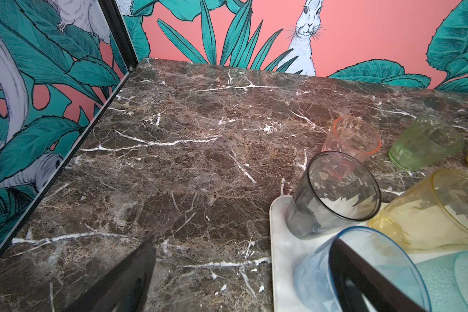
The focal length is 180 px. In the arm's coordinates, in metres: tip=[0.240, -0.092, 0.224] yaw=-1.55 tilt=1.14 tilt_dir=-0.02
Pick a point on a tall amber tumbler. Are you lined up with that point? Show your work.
Tall amber tumbler: pixel (445, 215)
Going straight down, the gripper lands at: (223, 282)
Error right in the picture ~ 0.236 m
Error up in the picture ~ 0.047 m
Picture right, in the arm's axes = (cos(yaw), sin(yaw)) = (cos(-1.55), sin(-1.55)) = (0.021, -1.000)
Picture up, in the arm's axes = (-sin(yaw), cos(yaw)) = (1.000, 0.021)
Move = error right * picture right + error up * picture up = 0.236 * (0.021, -1.000) + 0.047 * (1.000, 0.021) = (0.052, -0.235) m
Target = tip + move = (0.240, -0.092) + (0.052, -0.235) = (0.292, -0.327) m
Length of the move = sqrt(0.052**2 + (-0.235)**2) = 0.241 m
Lined up (within 0.02 m)? 0.241 >= 0.02, so no
